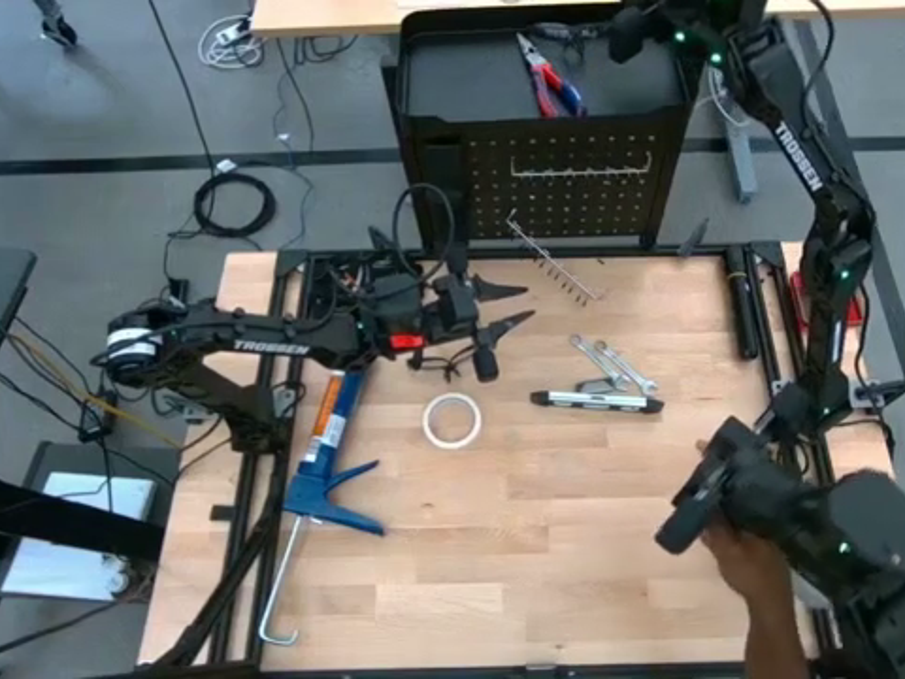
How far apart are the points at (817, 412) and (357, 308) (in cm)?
69.6
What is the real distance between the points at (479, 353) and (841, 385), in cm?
55.7
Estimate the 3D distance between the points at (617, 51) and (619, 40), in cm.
1.7
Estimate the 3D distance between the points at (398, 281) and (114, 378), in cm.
33.8
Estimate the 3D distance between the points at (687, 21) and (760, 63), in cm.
11.6
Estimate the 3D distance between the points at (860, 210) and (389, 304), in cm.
57.6
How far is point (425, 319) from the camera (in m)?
0.808
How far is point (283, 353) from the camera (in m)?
0.759
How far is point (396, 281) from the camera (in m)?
0.747
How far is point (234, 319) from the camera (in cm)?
71.0
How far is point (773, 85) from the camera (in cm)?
70.2
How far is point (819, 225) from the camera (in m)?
0.733
